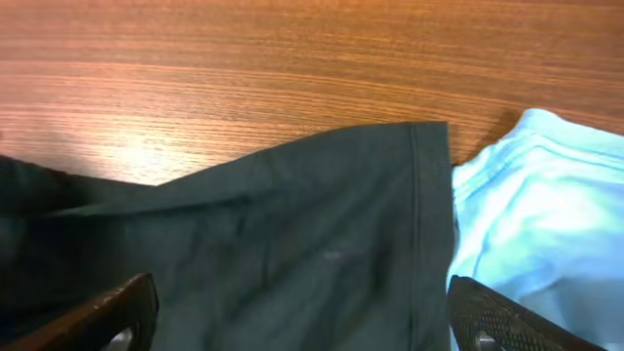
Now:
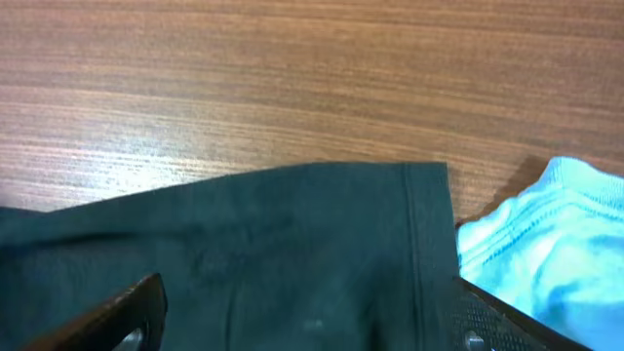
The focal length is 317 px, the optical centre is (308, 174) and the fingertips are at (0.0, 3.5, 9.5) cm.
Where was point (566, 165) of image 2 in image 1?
[537, 115]
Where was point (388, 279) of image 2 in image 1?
[393, 217]
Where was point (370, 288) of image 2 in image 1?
[380, 225]
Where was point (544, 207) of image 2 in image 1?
[515, 150]
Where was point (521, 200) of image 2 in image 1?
[497, 146]
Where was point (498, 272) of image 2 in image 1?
[477, 205]
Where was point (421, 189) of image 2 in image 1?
[425, 145]
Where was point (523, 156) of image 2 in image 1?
[502, 110]
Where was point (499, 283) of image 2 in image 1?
[478, 213]
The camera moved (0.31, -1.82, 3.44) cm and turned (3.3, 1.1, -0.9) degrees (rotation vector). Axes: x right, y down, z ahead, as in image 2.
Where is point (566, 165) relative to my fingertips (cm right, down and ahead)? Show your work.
Same point in image 1: (537, 115)
Lens distortion: small
Without the rotation = (537, 115) rotated by (-3.3, -1.1, 0.9) degrees = (527, 138)
Shift in x = 527 - 566 = -39 px
Pixels from centre = 527 - 308 = 219 px
Depth = (focal length * move right - pixels from centre * move ahead) / shift = (317 * 0.31 - 219 * 3.44) / (-39) = (98.27 - 753.36) / (-39) = -655.09 / (-39) = 16.8 cm
Right of the camera ~ 13.9 cm
Down from the camera ~ -0.5 cm
From the fingertips = (right, down, depth) - fingertips = (13.9, -0.5, 16.8) - (0.0, 3.5, 9.5) = (13.9, -4.0, 7.3) cm
Between the fingers? no
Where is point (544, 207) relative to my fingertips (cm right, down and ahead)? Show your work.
Same point in image 1: (515, 150)
Lens distortion: small
Without the rotation = (515, 150) rotated by (-3.3, -1.1, 0.9) degrees = (506, 172)
Shift in x = 506 - 544 = -38 px
Pixels from centre = 506 - 308 = 198 px
Depth = (focal length * move right - pixels from centre * move ahead) / shift = (317 * 0.31 - 198 * 3.44) / (-38) = (98.27 - 681.12) / (-38) = -582.85 / (-38) = 15.3 cm
Right of the camera = (x - centre x) * depth / focal length = (544 - 308) * 15.3 / 317 = 11.4 cm
Down from the camera = (y - centre y) * depth / focal length = (207 - 174) * 15.3 / 317 = 1.6 cm
From the fingertips = (right, down, depth) - fingertips = (11.4, 1.6, 15.3) - (0.0, 3.5, 9.5) = (11.4, -1.9, 5.8) cm
Between the fingers? no
